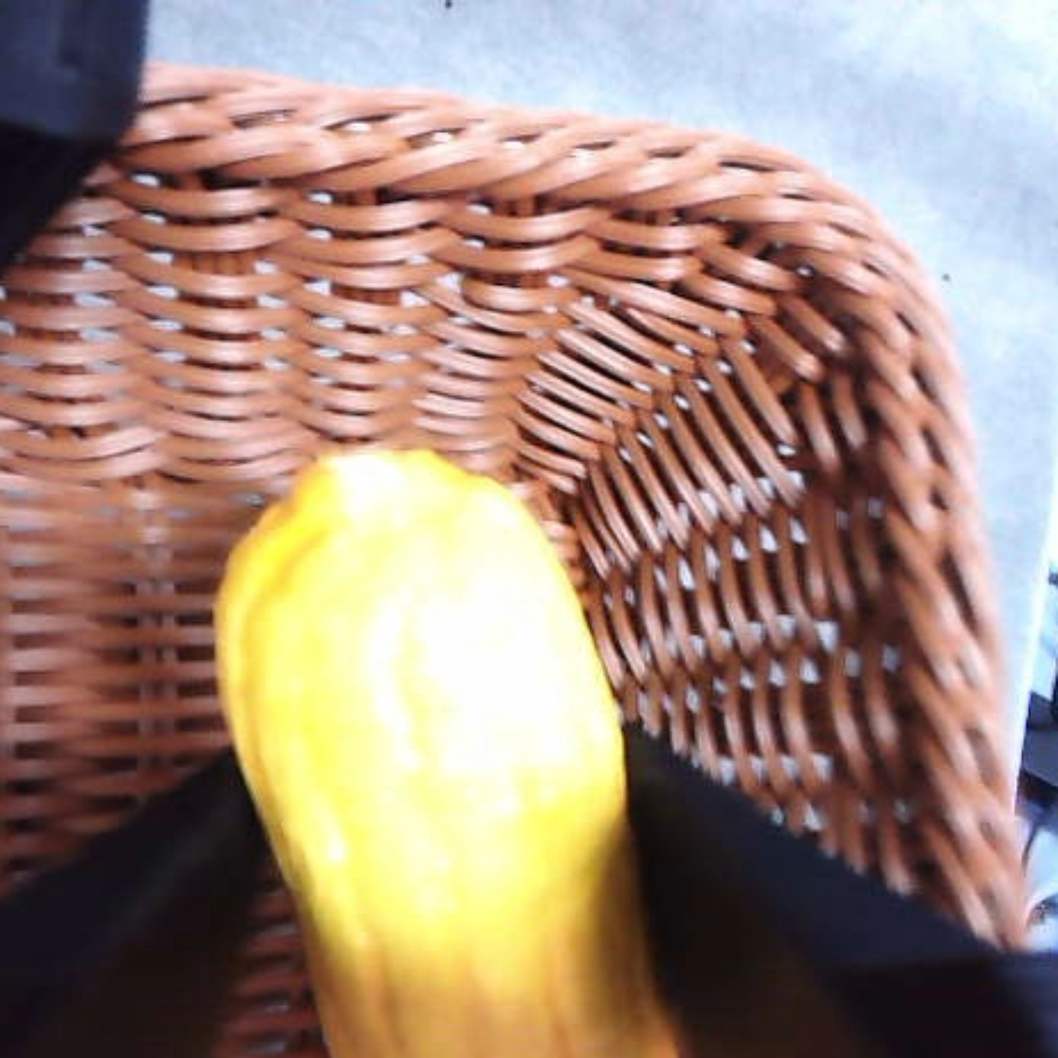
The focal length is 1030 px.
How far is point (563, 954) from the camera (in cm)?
10.3
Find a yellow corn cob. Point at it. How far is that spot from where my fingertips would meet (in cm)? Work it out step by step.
Where the fingertips would meet: pixel (446, 759), depth ≈ 13.3 cm
Yellow corn cob: pixel (419, 755), depth ≈ 9.9 cm
Forward = object depth - fingertip depth = 9.9 - 13.3 = -3.4 cm
Right of the fingertips ≈ -0.3 cm
Down from the fingertips ≈ -0.7 cm
Total distance = √(forward² + right² + down²) = √((-3.4)² + (-0.3)² + (-0.7)²) = 3.5 cm
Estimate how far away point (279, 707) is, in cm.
10.2
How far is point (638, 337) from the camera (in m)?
0.191
